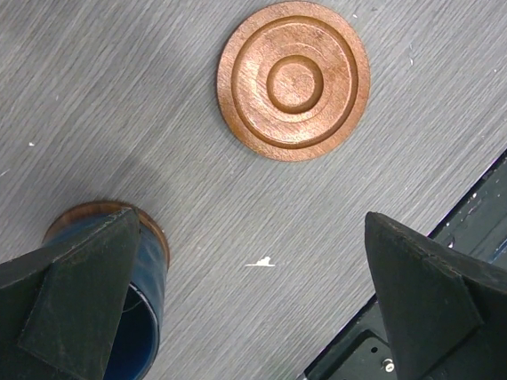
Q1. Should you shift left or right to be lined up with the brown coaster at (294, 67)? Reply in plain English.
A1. From the hand's current position, the brown coaster at (294, 67) is to the right.

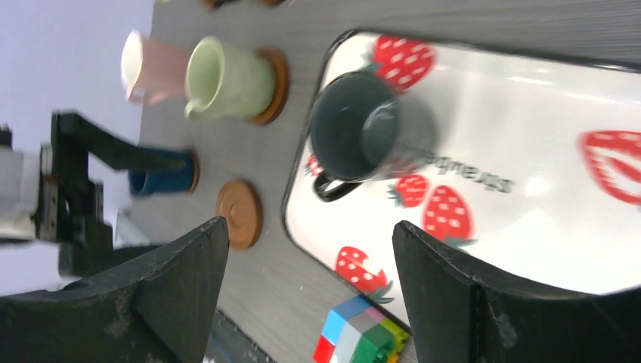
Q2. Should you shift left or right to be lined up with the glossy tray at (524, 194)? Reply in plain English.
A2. From the hand's current position, the glossy tray at (524, 194) is to the right.

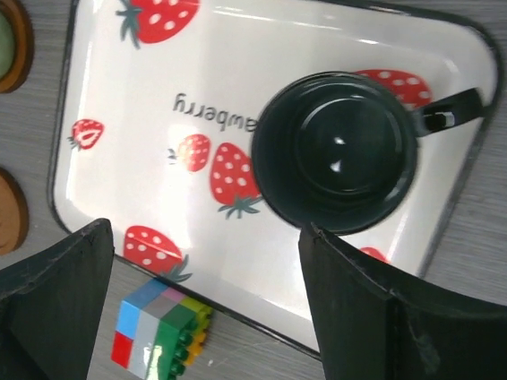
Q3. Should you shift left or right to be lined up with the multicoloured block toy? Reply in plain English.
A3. From the hand's current position, the multicoloured block toy is to the left.

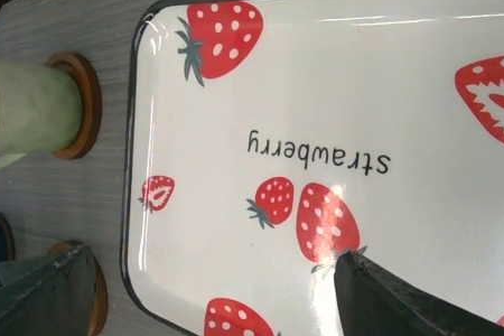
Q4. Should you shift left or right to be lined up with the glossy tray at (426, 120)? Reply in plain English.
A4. From the hand's current position, the glossy tray is to the right.

